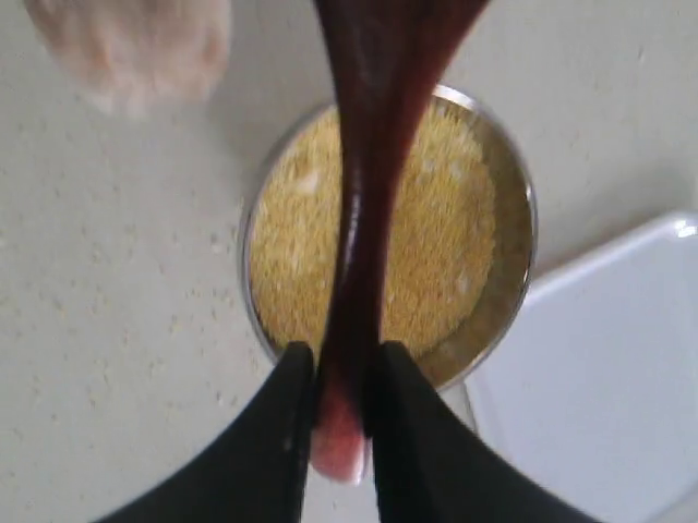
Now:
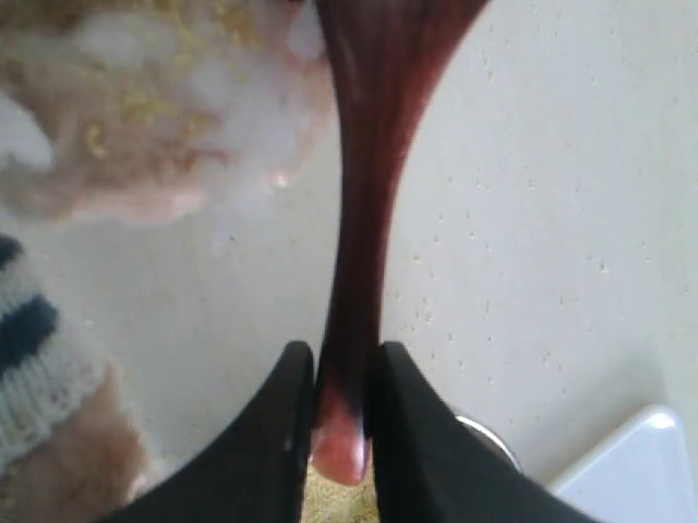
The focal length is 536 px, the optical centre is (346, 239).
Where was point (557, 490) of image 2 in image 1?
[570, 269]
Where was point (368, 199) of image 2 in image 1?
moved
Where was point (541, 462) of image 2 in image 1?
[558, 244]
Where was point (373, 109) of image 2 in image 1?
moved
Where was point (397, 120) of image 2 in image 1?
moved
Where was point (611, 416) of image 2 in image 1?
[632, 217]
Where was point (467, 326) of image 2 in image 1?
[498, 97]
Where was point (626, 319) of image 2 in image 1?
[659, 124]
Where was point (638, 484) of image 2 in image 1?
[653, 289]
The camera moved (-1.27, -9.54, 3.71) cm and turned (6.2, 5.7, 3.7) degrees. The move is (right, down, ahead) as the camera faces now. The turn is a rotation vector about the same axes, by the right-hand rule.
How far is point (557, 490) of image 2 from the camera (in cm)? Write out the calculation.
Match in image 1: (570, 269)
Lens distortion: small
Corrected for the turn = (570, 269) rotated by (-6.2, -5.7, -3.7) degrees = (515, 313)
Parallax in y = 313 − 490 = -177 px
Pixels from centre = 313 − 239 = 74 px
Depth = (focal length × move down − pixels from centre × move ahead) ÷ parallax = (536 × (-9.54) − 74 × 3.71) ÷ (-177) = (-5113.44 − 274.54) ÷ (-177) = -5387.98 ÷ (-177) = 30.4 cm
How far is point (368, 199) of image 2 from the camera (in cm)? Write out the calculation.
Match in image 1: it moved, so can't triangulate
Depth ≈ 10.1 cm
